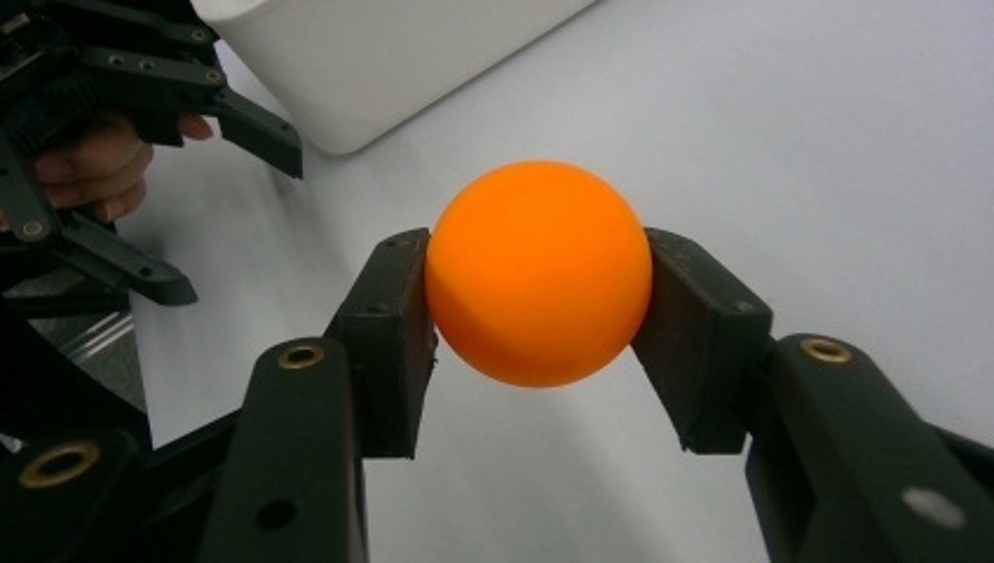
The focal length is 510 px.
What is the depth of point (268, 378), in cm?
6.8
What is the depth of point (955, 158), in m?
0.197
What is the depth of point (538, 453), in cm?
18.4
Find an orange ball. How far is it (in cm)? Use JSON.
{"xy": [540, 263], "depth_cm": 8.5}
